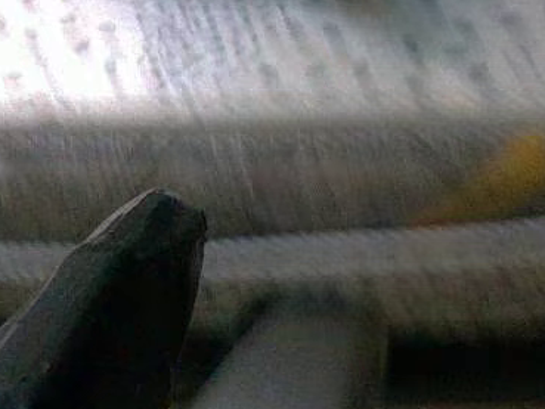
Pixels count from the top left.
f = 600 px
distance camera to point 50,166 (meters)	0.239
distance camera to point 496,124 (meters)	0.194
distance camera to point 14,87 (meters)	0.252
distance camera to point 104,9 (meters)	0.260
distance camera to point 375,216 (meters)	0.224
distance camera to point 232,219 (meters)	0.235
